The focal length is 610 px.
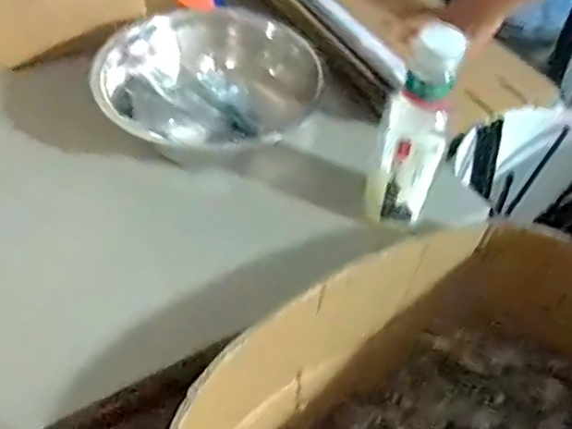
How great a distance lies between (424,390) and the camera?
672 mm

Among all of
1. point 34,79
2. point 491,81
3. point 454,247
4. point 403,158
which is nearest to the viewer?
point 403,158

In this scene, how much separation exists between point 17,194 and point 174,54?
263mm

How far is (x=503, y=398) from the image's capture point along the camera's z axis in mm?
649

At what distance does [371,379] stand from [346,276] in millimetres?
200

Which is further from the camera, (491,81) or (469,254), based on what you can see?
(491,81)

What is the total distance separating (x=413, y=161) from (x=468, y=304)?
0.656 feet

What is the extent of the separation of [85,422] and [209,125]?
0.32 m

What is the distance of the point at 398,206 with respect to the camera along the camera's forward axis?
59.3 centimetres

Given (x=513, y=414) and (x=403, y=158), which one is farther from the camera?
(x=513, y=414)

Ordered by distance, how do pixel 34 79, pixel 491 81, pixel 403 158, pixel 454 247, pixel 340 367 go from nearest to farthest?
pixel 403 158 → pixel 454 247 → pixel 340 367 → pixel 34 79 → pixel 491 81

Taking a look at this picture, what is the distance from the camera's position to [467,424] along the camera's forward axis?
65.4 cm

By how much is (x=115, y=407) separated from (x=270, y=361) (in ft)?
0.46

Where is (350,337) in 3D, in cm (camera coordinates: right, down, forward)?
(6.9, 13.1, 65.0)

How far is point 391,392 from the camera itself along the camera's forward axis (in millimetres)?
678

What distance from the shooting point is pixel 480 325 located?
2.142 feet

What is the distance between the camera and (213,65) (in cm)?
74.6

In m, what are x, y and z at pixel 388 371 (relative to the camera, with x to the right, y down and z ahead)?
(0.115, 0.176, 0.683)

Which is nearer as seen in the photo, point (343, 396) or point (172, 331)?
point (172, 331)

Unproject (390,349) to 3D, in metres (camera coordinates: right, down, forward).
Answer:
(0.117, 0.150, 0.681)

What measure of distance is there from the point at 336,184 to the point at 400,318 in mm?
163

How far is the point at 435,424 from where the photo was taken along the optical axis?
65.9 centimetres

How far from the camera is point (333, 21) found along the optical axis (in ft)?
2.96
